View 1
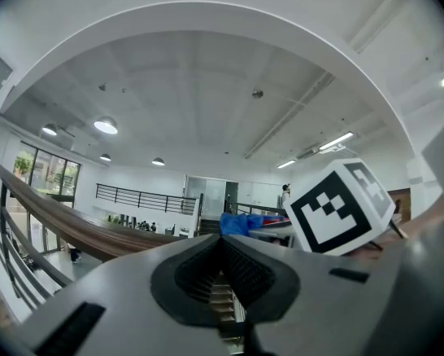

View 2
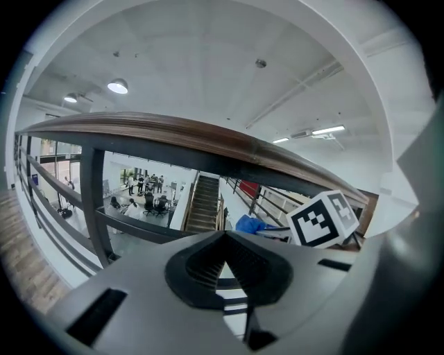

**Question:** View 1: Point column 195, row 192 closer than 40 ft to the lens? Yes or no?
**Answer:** yes

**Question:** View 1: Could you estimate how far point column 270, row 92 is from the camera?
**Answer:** around 8.1 ft

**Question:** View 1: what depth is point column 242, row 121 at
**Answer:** around 12.4 ft

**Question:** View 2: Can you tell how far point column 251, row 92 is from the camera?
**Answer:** around 9.7 ft

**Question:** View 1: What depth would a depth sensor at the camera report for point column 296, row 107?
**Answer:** around 8.4 ft

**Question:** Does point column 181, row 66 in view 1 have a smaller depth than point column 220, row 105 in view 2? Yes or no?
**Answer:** yes

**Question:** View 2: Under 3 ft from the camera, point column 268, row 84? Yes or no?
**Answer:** no

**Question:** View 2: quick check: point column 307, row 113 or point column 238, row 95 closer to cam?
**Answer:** point column 307, row 113

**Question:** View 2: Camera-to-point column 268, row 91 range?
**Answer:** around 8.7 ft

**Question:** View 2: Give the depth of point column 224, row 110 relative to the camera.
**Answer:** around 15.5 ft

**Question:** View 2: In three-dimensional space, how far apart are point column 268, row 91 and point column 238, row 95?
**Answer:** around 3.9 ft

